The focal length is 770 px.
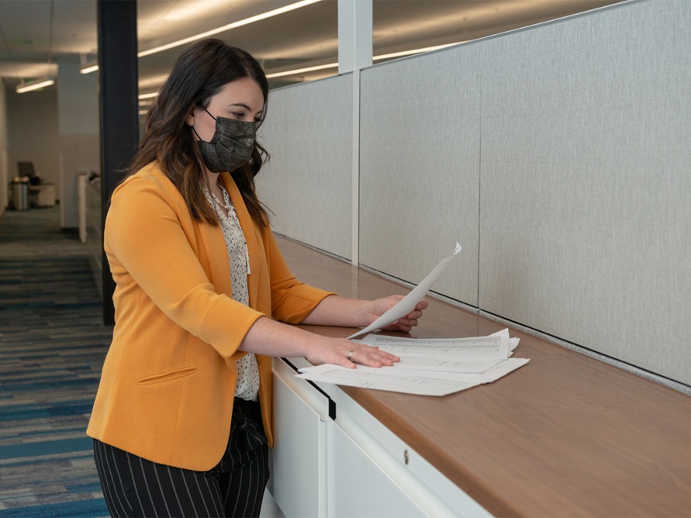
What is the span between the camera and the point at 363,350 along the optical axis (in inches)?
53.8

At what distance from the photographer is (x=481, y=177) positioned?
1.90 metres

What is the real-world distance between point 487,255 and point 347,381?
0.75 metres

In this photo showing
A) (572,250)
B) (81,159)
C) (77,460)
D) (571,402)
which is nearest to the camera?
(571,402)

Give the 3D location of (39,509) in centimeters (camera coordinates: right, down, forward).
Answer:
(-116, 95, 287)

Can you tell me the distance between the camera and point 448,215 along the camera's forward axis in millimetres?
2078

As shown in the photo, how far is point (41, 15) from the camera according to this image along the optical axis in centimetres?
824

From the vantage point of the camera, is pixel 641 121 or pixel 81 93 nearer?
pixel 641 121

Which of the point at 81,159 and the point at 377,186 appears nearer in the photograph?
the point at 377,186

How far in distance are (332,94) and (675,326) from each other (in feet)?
6.34

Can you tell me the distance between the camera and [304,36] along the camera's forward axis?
3612 mm

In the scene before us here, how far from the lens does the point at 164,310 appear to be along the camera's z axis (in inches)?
51.6

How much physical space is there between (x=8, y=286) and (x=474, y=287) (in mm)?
6649

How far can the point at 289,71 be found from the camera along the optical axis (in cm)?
363

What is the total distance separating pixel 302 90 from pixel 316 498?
2181 millimetres

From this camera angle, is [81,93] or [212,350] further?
[81,93]

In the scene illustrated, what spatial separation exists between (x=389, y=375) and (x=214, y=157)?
1.86 ft

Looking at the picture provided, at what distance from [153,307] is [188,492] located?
13.8 inches

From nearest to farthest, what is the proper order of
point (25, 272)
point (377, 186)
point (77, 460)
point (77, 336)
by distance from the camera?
point (377, 186) → point (77, 460) → point (77, 336) → point (25, 272)

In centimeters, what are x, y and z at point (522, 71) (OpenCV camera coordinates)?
(39, -42, 171)

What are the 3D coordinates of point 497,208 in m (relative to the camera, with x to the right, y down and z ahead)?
(0.36, -0.12, 1.83)

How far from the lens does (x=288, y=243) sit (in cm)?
350

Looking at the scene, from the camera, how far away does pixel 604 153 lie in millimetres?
1454
